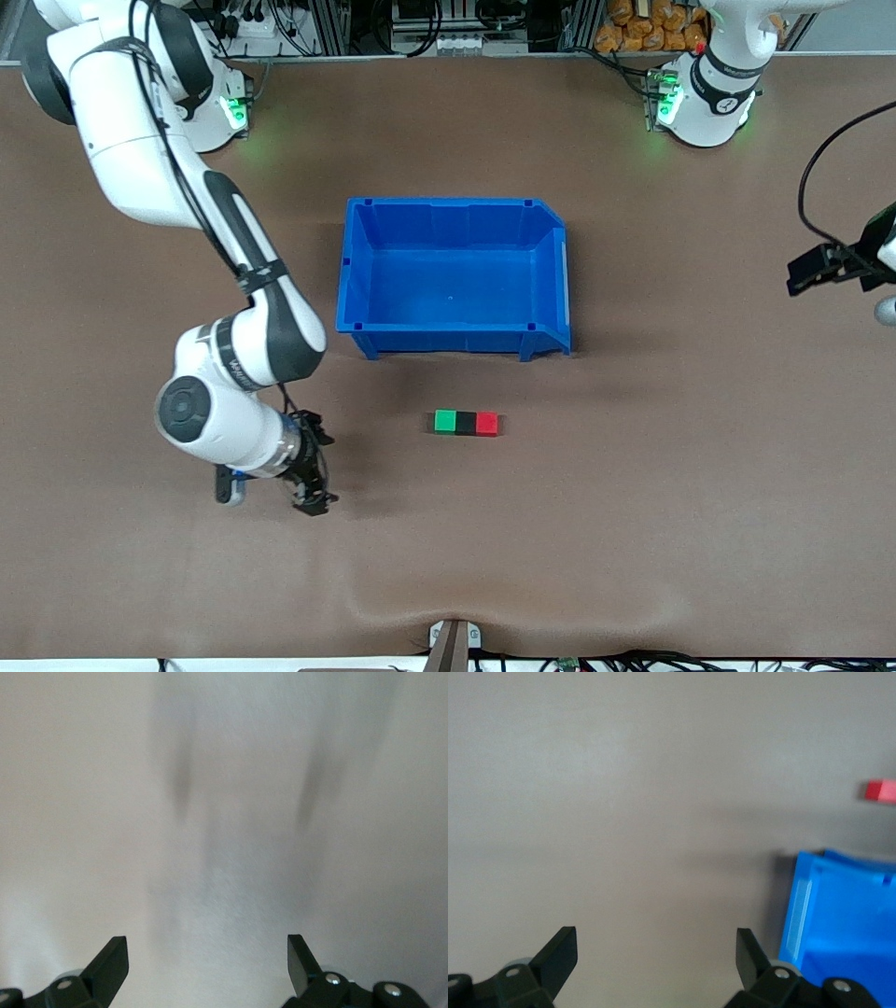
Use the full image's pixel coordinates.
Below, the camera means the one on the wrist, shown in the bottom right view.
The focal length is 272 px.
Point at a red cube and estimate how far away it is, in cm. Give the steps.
Pixel: (880, 789)
Edges: (880, 779), (880, 802)
Span in pixels = 802 - 779 = 23 px
True span ≈ 4.0 cm
Distance from the camera = focal length · true span / span in pixels = 272 · 4.0 / 23 = 47.3 cm
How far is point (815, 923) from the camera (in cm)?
55.7
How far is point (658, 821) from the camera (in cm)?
50.7
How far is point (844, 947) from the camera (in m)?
0.570
